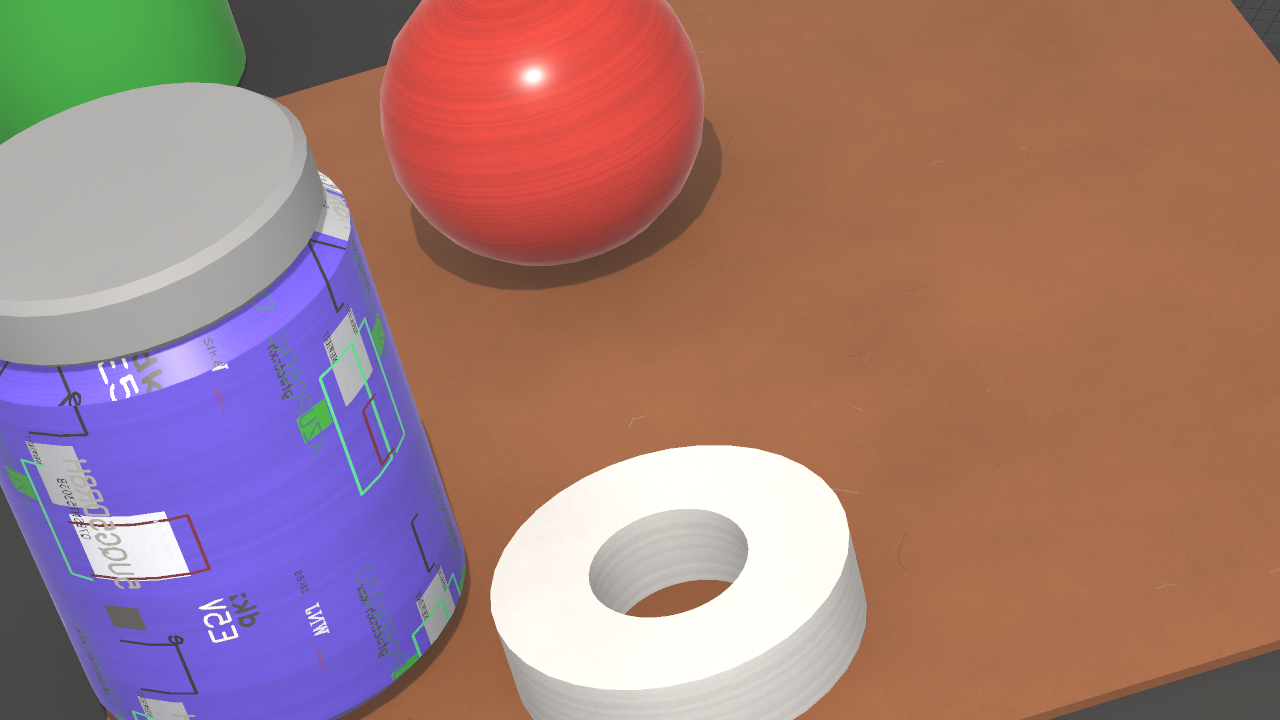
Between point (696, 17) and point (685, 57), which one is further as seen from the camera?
point (696, 17)

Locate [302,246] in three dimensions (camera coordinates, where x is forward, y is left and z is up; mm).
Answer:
(558, 63, 21)

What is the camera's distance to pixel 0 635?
2.145 ft

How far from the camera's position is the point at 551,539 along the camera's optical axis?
0.603 metres

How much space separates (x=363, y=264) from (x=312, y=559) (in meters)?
0.057

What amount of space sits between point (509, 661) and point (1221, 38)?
259mm

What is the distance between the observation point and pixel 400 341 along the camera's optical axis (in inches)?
27.79

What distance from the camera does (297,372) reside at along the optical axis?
558 millimetres

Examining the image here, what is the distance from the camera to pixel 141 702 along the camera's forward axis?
596 mm

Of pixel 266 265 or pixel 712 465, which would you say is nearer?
pixel 266 265

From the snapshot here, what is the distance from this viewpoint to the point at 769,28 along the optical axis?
2.570 ft

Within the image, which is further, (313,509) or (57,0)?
(57,0)

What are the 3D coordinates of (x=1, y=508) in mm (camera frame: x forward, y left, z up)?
(692, 147, -34)

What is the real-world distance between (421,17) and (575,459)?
113mm

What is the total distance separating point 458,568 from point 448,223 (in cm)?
10.7

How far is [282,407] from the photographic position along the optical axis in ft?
1.830

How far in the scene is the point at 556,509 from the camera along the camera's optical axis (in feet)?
2.002

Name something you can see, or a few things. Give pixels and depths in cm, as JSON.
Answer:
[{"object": "jar", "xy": [211, 414], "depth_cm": 55.0}]
